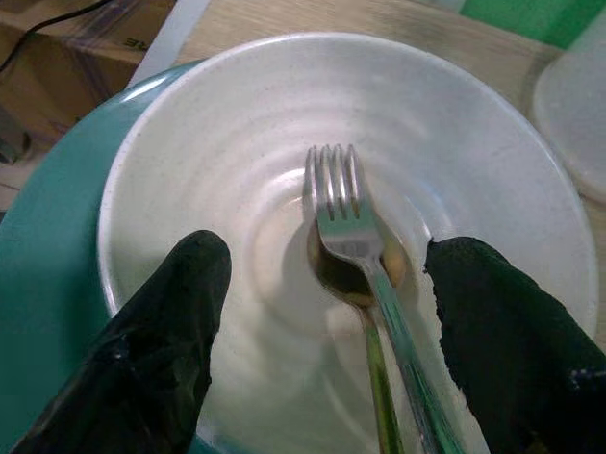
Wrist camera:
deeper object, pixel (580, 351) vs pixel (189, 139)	pixel (189, 139)
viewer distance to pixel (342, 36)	6 inches
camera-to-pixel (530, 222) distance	5 inches
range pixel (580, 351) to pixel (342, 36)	5 inches
